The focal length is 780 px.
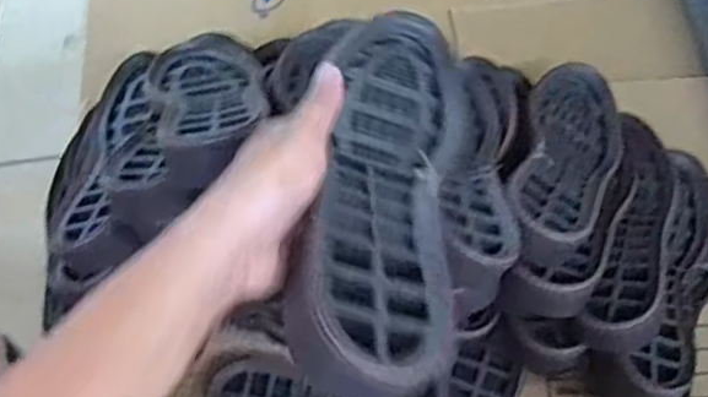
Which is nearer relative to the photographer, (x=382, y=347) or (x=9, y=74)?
(x=382, y=347)

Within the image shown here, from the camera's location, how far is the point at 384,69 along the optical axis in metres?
0.50

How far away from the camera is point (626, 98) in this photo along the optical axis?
0.87 metres

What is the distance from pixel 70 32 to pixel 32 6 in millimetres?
69

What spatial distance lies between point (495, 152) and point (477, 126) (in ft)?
0.15

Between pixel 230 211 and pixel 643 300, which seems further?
pixel 643 300

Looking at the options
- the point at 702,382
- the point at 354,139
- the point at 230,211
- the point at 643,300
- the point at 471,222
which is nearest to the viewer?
the point at 230,211

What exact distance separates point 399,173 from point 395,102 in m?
0.07

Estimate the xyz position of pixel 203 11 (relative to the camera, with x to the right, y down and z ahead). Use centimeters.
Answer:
(-18.1, -22.5, 94.8)

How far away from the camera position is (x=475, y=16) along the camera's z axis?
3.094ft

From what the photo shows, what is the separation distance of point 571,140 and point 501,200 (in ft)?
0.54

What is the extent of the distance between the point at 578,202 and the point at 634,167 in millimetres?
125

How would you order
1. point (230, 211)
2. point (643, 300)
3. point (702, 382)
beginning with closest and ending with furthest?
point (230, 211), point (643, 300), point (702, 382)

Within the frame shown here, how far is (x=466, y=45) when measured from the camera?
3.028ft

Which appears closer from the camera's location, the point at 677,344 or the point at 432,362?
the point at 432,362

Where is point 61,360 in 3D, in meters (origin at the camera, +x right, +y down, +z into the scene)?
(-0.105, 0.058, 0.284)

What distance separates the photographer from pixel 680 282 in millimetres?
694

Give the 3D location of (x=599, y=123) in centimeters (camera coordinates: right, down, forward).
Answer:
(23.5, -7.2, 74.0)

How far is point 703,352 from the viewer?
2.400ft

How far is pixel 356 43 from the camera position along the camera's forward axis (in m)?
0.49

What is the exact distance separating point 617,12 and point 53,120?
0.67 m

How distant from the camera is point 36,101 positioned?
92.6cm

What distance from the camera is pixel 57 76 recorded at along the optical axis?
94.4cm
